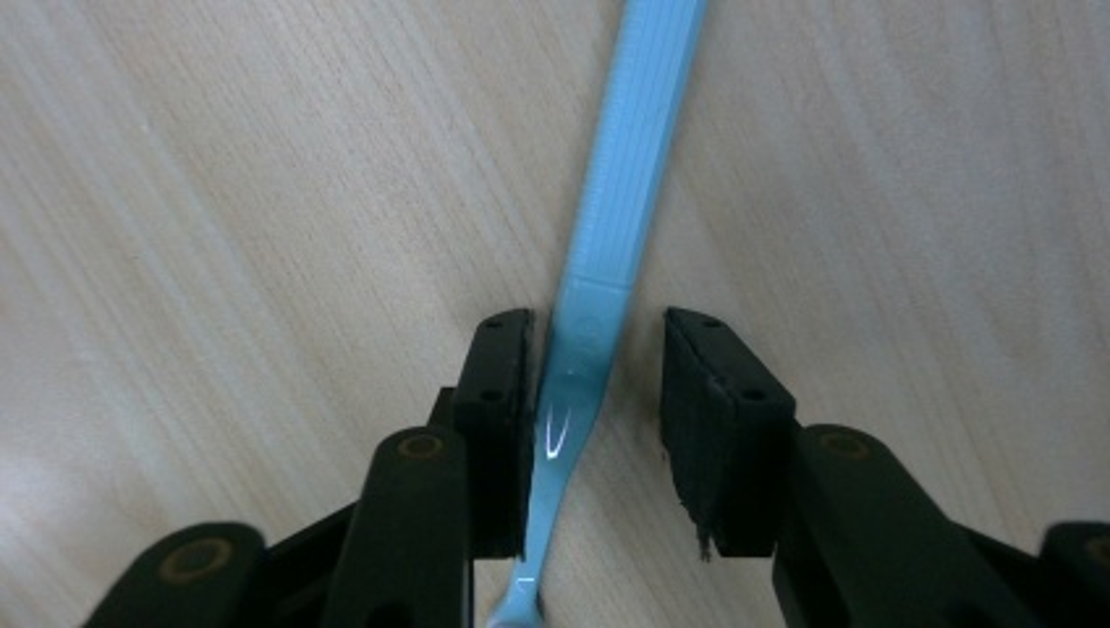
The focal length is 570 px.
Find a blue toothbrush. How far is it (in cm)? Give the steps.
Pixel: (616, 223)
Endpoints: (557, 304), (623, 320)
Apparent span = sqrt((623 - 557)**2 + (320 - 304)**2) = 68 px
Physical span ~ 1.2 cm
Depth = focal length * physical span / apparent span = 570 * 1.2 / 68 = 10.1 cm
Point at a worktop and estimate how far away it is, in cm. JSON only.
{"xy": [263, 197], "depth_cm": 10.7}
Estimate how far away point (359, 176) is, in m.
0.105
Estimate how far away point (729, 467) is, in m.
0.069
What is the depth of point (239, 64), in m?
0.102
